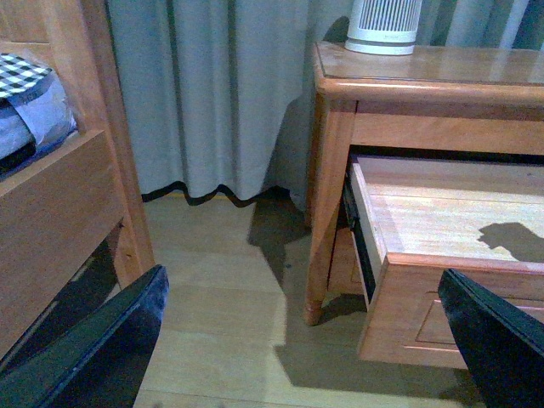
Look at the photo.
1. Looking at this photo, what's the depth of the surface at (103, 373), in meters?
0.07 meters, roughly.
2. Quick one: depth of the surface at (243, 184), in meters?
Looks like 1.00 meters.
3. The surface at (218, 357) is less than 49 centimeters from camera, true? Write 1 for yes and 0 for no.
0
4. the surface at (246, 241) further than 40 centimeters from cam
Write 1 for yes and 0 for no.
1
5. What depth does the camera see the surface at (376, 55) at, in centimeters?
The camera is 60 centimeters from the surface at (376, 55).
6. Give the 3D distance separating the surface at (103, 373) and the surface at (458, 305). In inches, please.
Straight line: 3 inches.
